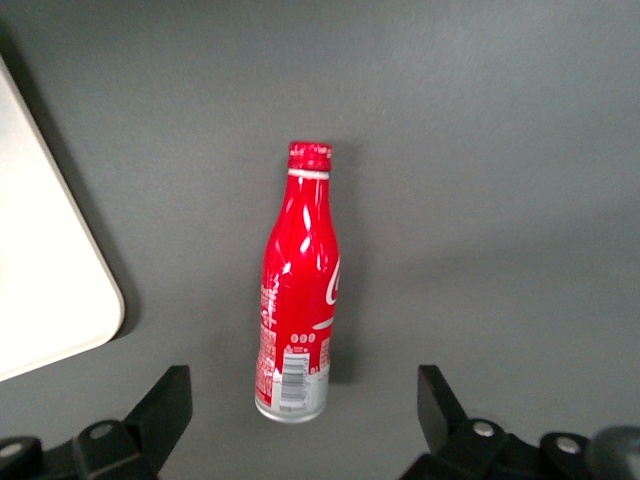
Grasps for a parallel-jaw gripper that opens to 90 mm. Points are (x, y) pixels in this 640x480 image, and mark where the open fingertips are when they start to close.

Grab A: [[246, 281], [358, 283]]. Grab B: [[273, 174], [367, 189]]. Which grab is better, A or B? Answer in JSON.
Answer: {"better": "A", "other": "off_balance"}

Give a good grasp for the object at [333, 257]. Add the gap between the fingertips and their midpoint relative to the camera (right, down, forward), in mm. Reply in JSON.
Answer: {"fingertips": [[249, 273], [353, 283]], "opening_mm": 72, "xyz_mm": [-16, 26, 267]}

